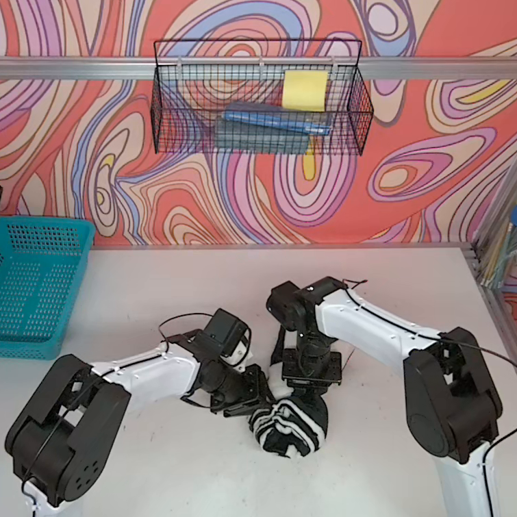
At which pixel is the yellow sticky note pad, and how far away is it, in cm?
(302, 90), 90.9 cm
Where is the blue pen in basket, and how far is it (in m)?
(259, 119), 0.894 m
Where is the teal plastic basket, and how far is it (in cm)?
(18, 298), 112.9 cm
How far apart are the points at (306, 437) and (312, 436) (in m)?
0.01
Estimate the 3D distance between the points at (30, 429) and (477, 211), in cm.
111.2
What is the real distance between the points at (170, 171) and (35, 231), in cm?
34.5
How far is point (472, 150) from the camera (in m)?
1.06
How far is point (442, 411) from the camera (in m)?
0.56
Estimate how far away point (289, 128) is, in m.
0.91
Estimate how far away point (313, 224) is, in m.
1.22
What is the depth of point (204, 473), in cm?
88.7
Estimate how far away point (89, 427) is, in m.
0.51
